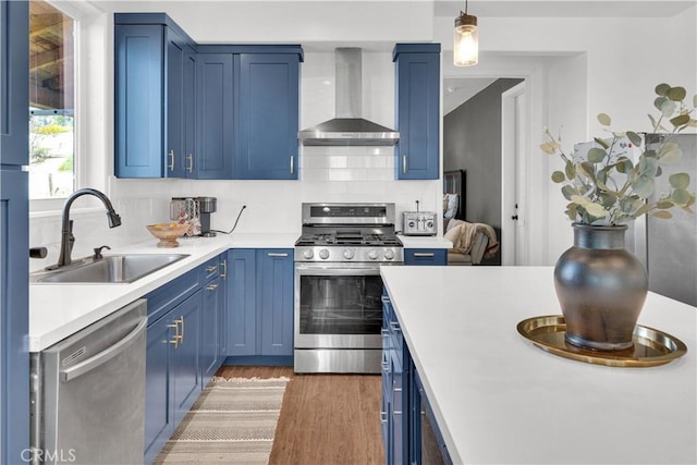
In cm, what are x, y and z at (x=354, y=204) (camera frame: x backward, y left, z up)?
(-423, -5, 23)

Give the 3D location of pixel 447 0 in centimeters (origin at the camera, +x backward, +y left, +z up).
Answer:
(-385, -73, 172)

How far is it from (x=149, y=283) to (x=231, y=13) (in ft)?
8.46

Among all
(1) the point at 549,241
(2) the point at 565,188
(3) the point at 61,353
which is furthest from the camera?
(1) the point at 549,241

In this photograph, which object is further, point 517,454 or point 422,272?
point 422,272

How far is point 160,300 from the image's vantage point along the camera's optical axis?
222 cm

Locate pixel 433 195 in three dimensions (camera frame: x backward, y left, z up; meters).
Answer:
(-4.23, -0.70, 0.30)

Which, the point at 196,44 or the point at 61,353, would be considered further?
the point at 196,44

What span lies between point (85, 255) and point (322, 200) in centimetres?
195

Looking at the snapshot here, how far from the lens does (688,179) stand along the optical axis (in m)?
0.98

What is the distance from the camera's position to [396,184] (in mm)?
4258

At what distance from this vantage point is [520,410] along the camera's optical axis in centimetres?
80

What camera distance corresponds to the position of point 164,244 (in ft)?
10.6

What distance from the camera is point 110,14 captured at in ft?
10.3

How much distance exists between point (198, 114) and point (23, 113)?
273 centimetres

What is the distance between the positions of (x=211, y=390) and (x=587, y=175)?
111 inches

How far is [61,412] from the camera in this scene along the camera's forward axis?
4.53ft

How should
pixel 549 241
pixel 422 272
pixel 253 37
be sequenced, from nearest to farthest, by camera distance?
pixel 422 272 → pixel 253 37 → pixel 549 241

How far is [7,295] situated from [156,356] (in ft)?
3.40

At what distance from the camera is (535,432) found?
720mm

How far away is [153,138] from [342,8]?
1.72m

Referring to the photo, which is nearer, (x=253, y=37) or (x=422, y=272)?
(x=422, y=272)

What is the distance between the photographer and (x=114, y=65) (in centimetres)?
318
